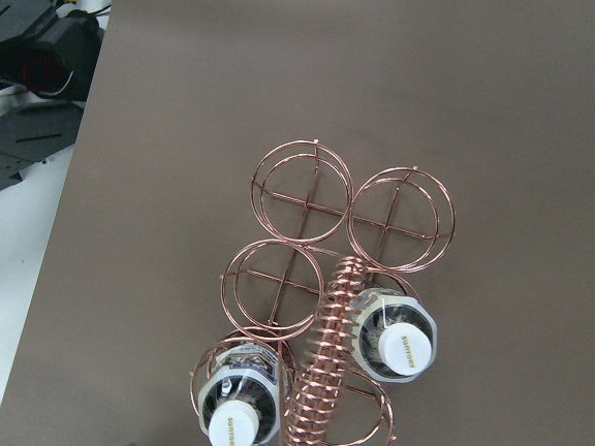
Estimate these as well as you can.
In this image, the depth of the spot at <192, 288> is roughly 20.3 in.
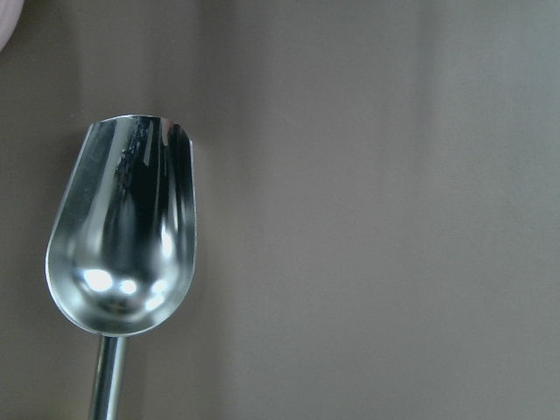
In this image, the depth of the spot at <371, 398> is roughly 12.5 in.
